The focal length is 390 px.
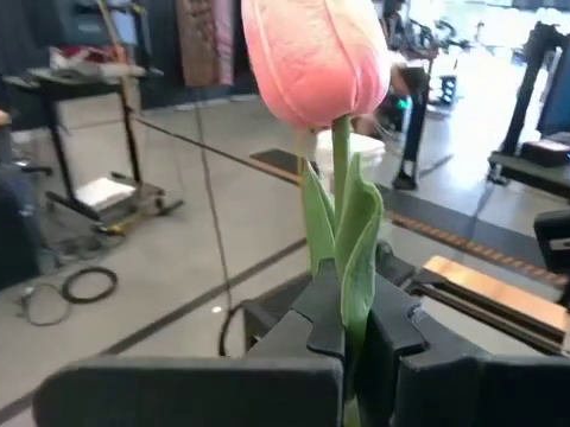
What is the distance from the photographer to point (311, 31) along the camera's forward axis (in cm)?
8.6

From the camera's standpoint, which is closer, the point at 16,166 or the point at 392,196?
the point at 16,166

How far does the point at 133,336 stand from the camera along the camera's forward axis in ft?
5.870

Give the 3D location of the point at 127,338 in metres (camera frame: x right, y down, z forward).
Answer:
(-0.708, 0.567, 1.775)

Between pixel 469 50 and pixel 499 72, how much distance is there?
468 millimetres

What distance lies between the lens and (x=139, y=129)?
4.481 m

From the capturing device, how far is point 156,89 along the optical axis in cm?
507.5

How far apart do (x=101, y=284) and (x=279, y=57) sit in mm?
2283

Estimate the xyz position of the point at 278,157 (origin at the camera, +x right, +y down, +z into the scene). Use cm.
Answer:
(-5.7, -56.8, 390.7)

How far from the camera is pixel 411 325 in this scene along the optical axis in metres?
0.067

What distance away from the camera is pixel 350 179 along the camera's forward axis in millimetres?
85

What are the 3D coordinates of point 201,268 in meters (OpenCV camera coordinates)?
(-0.477, 0.318, 2.250)

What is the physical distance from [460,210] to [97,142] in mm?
3375

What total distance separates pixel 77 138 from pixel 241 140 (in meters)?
1.622

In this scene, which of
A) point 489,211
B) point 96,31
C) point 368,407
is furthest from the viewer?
point 489,211

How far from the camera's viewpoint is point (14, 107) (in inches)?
105.47

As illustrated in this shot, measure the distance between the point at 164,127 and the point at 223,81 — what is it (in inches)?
57.35

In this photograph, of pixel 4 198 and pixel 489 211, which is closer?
pixel 4 198

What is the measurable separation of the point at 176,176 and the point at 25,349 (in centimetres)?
192.5

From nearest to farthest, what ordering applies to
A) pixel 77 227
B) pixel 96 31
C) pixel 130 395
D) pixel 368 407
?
1. pixel 130 395
2. pixel 368 407
3. pixel 96 31
4. pixel 77 227

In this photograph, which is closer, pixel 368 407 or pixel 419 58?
pixel 368 407

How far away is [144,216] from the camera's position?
2769 mm

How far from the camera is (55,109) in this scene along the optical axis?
7.771 ft
